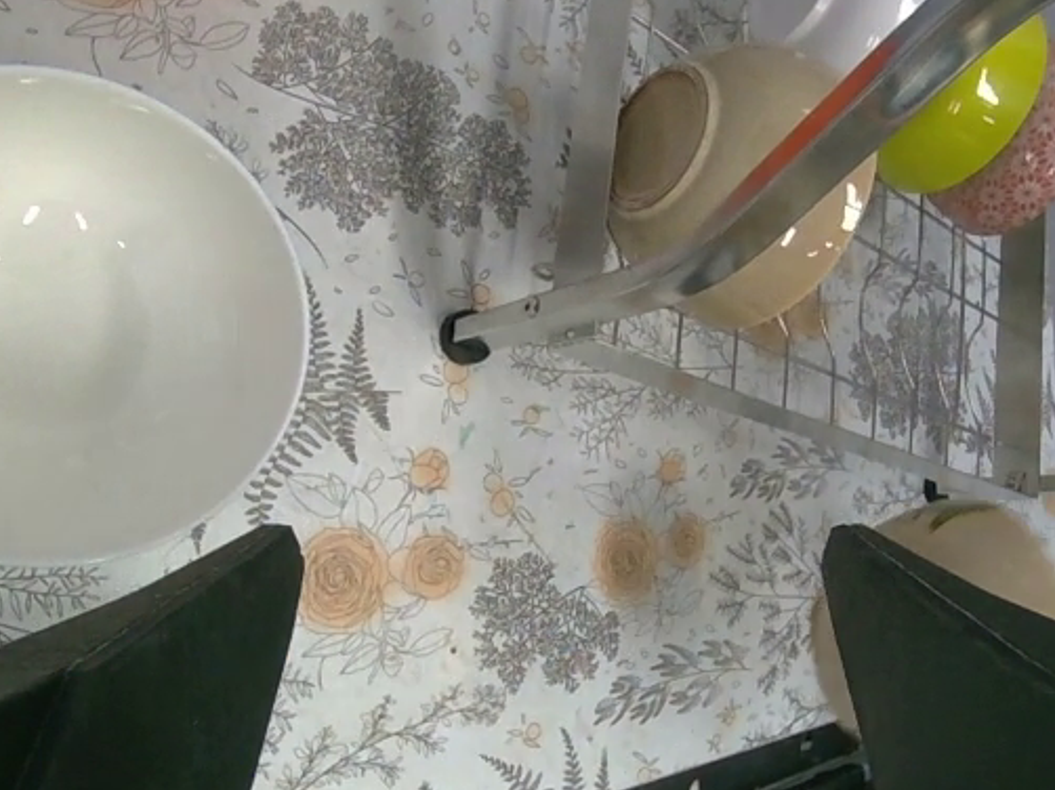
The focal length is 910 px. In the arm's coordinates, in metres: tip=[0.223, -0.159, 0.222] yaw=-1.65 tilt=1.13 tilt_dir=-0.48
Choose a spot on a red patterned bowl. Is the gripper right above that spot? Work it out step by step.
Red patterned bowl: at (1005, 196)
Going straight down, the gripper lands at: (183, 521)
Offset right in the image ≈ 0.388 m
Offset up in the image ≈ 0.178 m
Image right, in the arm's axes = (cos(yaw), sin(yaw)) = (cos(-1.65), sin(-1.65)) = (-0.079, -0.997)
Image up, in the arm's axes = (-sin(yaw), cos(yaw)) = (0.997, -0.079)
Move = offset right × image right + offset up × image up = 0.388 × (-0.079, -0.997) + 0.178 × (0.997, -0.079) = (0.147, -0.401) m
New position = tip + move = (0.223, -0.159) + (0.147, -0.401) = (0.370, -0.560) m
Length of the move = √(0.147² + (-0.401)²) = 0.427 m
Lined up (within 0.02 m)? 0.427 ≥ 0.02, so no
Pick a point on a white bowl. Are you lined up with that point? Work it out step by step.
White bowl: at (22, 280)
Going straight down, the gripper lands at: (183, 521)
Offset right in the image ≈ -0.059 m
Offset up in the image ≈ 0.068 m
Image right, in the arm's axes = (cos(yaw), sin(yaw)) = (cos(-1.65), sin(-1.65)) = (-0.079, -0.997)
Image up, in the arm's axes = (-sin(yaw), cos(yaw)) = (0.997, -0.079)
Move = offset right × image right + offset up × image up = -0.059 × (-0.079, -0.997) + 0.068 × (0.997, -0.079) = (0.072, 0.053) m
New position = tip + move = (0.223, -0.159) + (0.072, 0.053) = (0.295, -0.106) m
Length of the move = √(0.072² + 0.053²) = 0.089 m
Lined up (within 0.02 m)? 0.089 ≥ 0.02, so no
